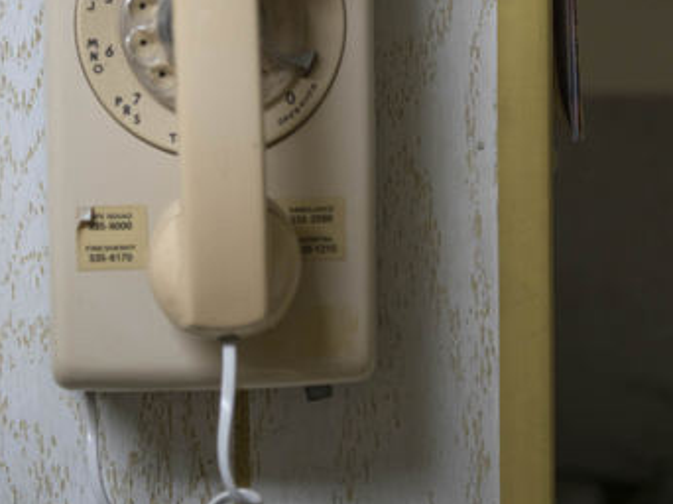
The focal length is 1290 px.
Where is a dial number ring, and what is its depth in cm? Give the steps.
Position in the image: (146, 32)
Endpoints: (75, 38), (343, 24)
Size in the image = sqrt((343 - 75)**2 + (38 - 24)**2) = 268 px
Actual size ~ 10.6 cm
Depth = focal length * actual size / size in the image = 1290 * 10.6 / 268 = 51.0 cm
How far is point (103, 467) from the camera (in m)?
0.552
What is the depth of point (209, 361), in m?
0.503
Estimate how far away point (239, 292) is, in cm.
46.1
